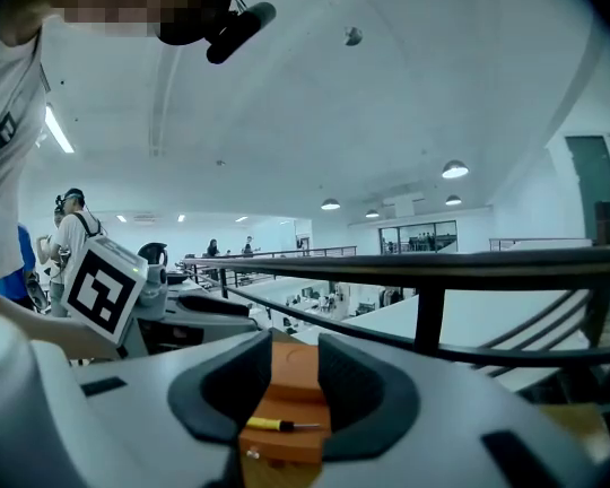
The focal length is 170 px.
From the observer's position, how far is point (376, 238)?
21.122 feet

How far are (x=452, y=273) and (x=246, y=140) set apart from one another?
3911mm

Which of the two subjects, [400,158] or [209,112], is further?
[400,158]

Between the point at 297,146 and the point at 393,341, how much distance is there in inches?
156.79

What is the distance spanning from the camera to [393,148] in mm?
3487

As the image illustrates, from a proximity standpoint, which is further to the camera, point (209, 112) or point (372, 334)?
point (209, 112)

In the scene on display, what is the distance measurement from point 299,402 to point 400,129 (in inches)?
164.51

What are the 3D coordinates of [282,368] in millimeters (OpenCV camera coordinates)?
(-45, 263, 308)

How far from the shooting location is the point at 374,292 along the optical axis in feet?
23.880

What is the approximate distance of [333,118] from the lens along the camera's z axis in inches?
108.07

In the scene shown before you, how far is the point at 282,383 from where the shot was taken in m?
0.263

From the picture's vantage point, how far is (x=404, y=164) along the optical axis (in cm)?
409.4

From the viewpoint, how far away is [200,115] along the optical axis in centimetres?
225.8

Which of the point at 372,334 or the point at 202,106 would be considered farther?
the point at 202,106

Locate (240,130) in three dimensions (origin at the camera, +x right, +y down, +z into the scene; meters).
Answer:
(-1.220, -2.196, 2.835)

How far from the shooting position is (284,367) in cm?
31.3

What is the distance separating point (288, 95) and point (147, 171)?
3467mm

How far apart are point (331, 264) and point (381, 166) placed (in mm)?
4835

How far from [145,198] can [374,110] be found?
528.3cm

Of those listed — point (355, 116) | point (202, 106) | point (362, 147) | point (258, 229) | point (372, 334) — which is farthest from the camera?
point (258, 229)

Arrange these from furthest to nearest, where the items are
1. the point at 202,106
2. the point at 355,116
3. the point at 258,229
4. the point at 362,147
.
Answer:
the point at 258,229 > the point at 362,147 > the point at 355,116 > the point at 202,106

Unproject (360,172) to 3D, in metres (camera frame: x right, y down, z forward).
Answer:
(1.605, -2.061, 4.623)

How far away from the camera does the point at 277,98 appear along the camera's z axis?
225.7cm
